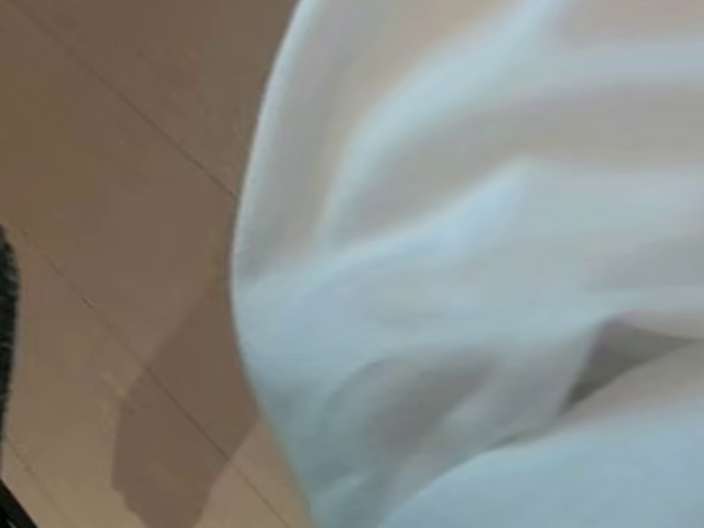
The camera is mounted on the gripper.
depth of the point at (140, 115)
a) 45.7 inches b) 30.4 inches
a
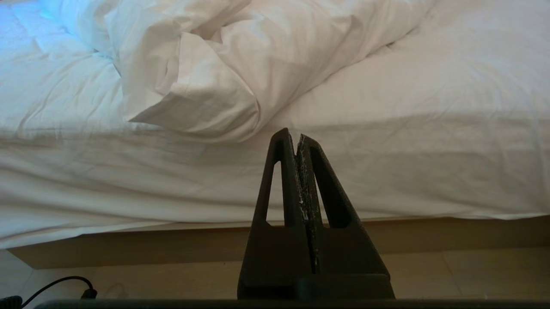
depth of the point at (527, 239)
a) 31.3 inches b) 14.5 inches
a
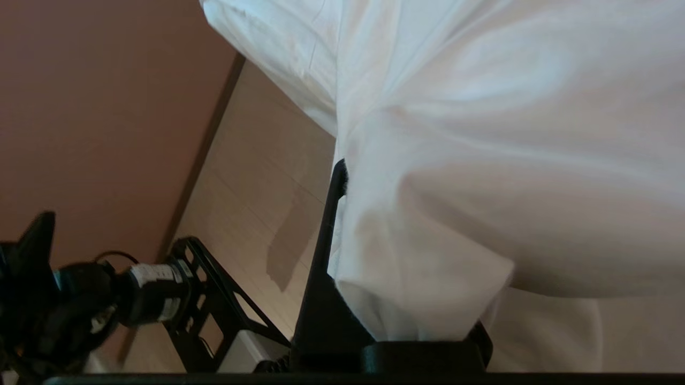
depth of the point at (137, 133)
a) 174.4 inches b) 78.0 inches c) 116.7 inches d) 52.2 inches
d
